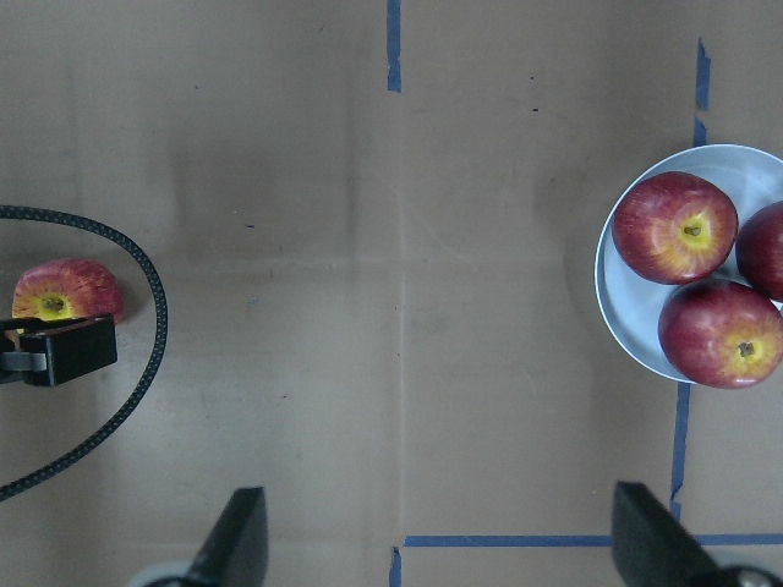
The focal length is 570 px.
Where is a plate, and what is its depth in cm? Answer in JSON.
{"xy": [746, 171], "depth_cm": 43.3}
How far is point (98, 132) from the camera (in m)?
0.438
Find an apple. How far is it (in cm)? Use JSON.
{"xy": [675, 223], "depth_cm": 37.7}
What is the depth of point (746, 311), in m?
0.390
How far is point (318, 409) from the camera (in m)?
0.467
